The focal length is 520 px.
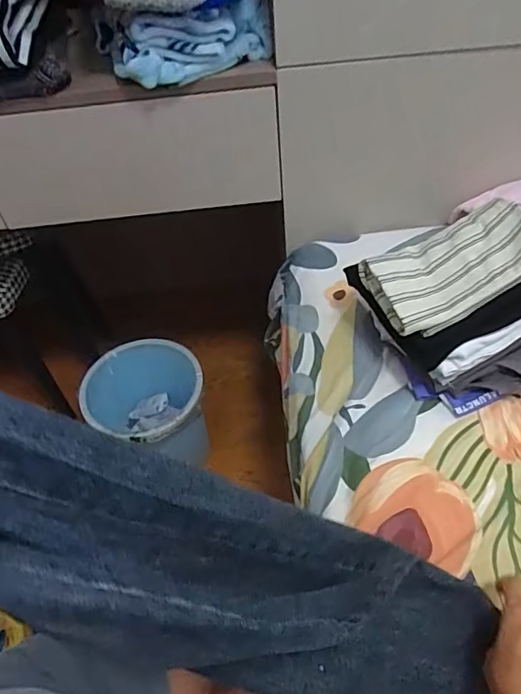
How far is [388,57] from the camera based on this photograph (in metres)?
0.714

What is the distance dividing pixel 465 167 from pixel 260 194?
382 mm

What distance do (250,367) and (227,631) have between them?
1.097 meters

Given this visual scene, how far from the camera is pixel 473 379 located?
61.9 centimetres

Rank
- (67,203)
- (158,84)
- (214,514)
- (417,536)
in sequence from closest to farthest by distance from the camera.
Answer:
(214,514) < (417,536) < (158,84) < (67,203)

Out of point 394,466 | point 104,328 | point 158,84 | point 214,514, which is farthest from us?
point 104,328

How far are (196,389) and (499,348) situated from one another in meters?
0.595

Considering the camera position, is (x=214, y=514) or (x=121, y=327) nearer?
(x=214, y=514)

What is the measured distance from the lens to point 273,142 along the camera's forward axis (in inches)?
30.88

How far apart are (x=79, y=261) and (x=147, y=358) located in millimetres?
290

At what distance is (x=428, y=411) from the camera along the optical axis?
63.2 centimetres

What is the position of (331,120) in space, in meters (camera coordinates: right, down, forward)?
(0.112, -0.351, 0.823)

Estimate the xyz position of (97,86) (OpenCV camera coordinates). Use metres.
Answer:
(-0.219, -0.350, 0.723)

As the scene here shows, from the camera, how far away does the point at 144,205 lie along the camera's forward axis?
2.762 feet

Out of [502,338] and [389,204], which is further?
[389,204]

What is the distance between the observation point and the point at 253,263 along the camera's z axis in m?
1.180

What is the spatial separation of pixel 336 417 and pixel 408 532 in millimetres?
164

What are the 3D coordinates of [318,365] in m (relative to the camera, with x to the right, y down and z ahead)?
(0.082, 0.028, 0.725)

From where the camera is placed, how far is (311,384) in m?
0.708

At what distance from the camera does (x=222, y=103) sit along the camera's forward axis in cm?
73.9

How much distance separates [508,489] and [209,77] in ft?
2.092

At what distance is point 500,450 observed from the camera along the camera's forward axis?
58.7 centimetres

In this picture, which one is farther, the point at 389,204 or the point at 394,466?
the point at 389,204
